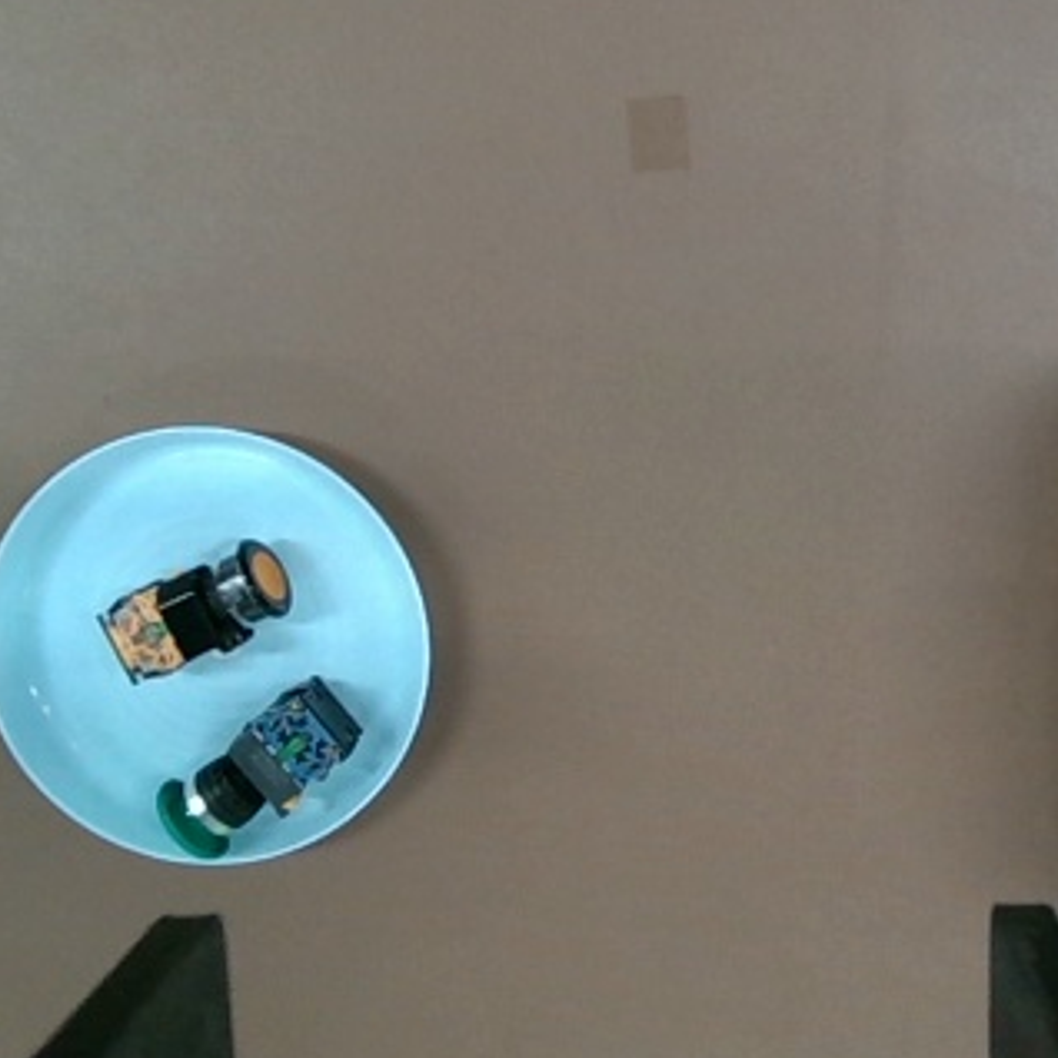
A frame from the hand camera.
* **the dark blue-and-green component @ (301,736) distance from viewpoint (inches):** 21
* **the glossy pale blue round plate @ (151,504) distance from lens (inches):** 21
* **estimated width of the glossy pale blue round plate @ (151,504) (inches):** 7
